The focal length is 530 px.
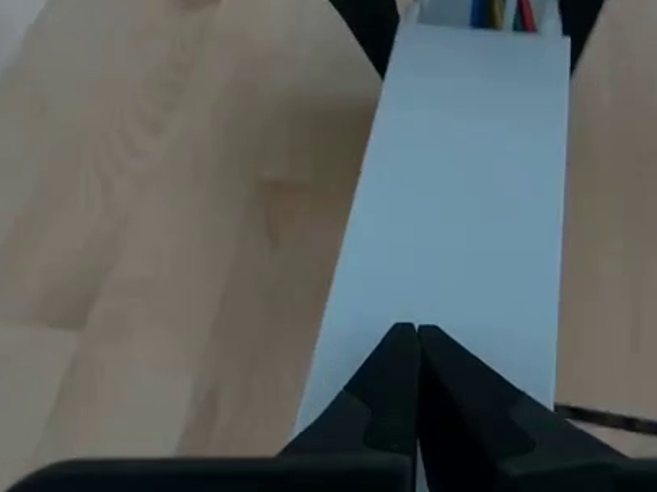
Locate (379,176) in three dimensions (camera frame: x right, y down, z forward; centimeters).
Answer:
(1.3, -1.7, 13.2)

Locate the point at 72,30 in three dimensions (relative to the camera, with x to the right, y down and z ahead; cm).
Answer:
(-11.1, -9.4, 24.0)

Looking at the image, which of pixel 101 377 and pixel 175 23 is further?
pixel 175 23

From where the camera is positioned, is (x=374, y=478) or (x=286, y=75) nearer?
(x=374, y=478)

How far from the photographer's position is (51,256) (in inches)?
7.46

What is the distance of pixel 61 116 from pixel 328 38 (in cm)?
11.1

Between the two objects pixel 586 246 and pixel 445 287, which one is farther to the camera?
pixel 586 246

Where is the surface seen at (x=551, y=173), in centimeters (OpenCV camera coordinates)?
(5.5, -1.8, 12.7)

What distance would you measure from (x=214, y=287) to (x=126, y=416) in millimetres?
46

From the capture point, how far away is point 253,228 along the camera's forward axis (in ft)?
0.604

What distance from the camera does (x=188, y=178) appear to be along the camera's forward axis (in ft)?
0.646

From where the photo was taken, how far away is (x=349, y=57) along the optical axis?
0.701 feet

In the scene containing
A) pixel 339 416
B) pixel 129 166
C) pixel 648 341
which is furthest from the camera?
pixel 129 166

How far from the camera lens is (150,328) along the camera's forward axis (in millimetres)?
173

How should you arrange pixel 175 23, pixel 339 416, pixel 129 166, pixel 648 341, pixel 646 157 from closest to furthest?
pixel 339 416
pixel 648 341
pixel 646 157
pixel 129 166
pixel 175 23

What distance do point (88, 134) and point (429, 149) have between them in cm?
14.3

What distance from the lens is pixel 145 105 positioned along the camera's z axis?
0.216 m

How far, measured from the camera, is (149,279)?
18.1cm

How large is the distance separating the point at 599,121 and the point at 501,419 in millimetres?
158

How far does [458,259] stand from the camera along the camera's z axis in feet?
0.385

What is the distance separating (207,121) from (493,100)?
0.371 ft

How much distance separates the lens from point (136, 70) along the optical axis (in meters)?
0.225
